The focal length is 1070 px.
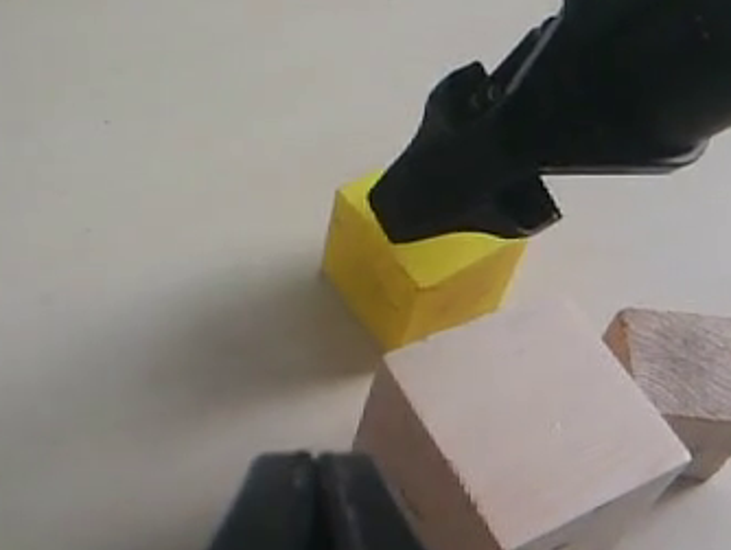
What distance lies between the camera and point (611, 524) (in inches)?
15.67

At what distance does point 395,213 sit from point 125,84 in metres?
0.21

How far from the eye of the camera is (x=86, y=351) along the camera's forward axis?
0.46m

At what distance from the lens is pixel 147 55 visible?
568mm

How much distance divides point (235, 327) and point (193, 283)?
3.0cm

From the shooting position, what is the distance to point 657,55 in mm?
307

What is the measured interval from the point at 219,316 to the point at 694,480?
214 millimetres

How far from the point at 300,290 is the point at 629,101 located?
0.21m

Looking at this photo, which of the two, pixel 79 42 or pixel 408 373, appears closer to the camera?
pixel 408 373

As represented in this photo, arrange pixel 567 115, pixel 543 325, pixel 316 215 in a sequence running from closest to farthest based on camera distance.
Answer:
pixel 567 115, pixel 543 325, pixel 316 215

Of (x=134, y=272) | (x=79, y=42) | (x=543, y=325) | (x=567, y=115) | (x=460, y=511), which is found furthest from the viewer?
(x=79, y=42)

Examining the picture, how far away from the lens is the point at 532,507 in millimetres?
358

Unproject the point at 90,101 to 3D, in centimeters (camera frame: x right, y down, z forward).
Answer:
(-14.0, -8.8, 54.3)

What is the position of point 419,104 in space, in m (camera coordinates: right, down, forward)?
(0.029, -0.091, 0.575)

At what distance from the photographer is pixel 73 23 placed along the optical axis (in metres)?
0.57

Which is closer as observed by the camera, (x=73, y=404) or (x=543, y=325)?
(x=543, y=325)

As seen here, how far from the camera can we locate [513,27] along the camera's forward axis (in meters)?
0.62

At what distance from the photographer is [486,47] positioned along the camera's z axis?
0.61m

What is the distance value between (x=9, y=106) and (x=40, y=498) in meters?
0.21

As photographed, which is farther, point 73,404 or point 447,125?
point 73,404

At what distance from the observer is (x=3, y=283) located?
471 millimetres

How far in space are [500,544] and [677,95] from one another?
149 millimetres

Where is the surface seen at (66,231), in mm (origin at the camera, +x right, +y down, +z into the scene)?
(-138, -20, 493)
